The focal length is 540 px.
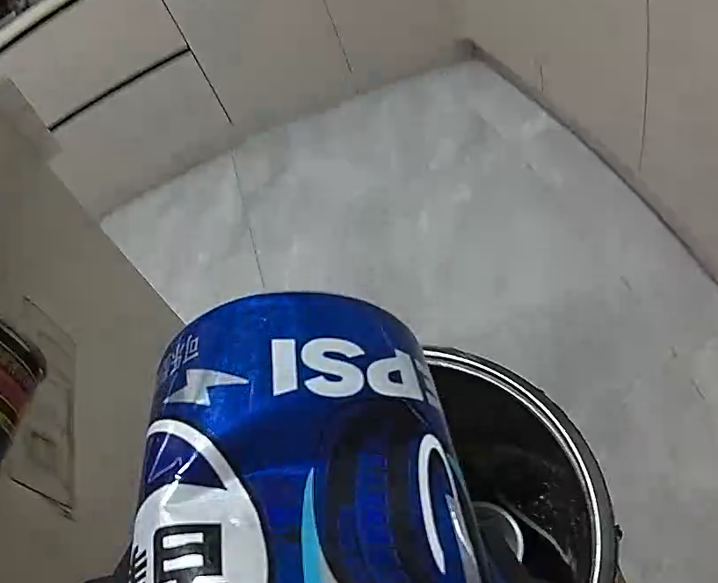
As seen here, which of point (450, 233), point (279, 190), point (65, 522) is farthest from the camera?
point (279, 190)

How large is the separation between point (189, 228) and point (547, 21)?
119.2cm

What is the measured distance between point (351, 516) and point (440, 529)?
0.016 meters

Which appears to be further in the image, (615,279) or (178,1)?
(178,1)

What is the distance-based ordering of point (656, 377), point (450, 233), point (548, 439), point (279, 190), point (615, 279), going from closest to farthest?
1. point (548, 439)
2. point (656, 377)
3. point (615, 279)
4. point (450, 233)
5. point (279, 190)

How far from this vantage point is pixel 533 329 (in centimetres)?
106.7

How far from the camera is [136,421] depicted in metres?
0.546

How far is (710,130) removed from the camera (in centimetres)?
80.7

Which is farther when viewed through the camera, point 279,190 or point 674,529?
point 279,190

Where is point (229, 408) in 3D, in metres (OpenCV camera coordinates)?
(-0.023, 0.020, 0.090)

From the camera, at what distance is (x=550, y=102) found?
55.47 inches

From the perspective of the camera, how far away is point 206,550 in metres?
0.072

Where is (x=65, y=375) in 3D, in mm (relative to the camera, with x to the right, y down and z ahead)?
(-274, 70, 445)

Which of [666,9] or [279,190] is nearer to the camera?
[666,9]

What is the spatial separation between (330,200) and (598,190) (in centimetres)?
72.0

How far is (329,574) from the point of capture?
70 millimetres

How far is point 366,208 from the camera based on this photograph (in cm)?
143.1

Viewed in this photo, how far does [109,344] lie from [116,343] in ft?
0.065

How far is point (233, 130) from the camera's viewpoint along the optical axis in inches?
69.24

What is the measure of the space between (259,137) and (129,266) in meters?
1.208

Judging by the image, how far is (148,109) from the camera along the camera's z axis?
5.217 ft

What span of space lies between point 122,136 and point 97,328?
1.305m

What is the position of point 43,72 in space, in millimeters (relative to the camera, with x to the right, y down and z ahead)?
(-927, -720, 1344)
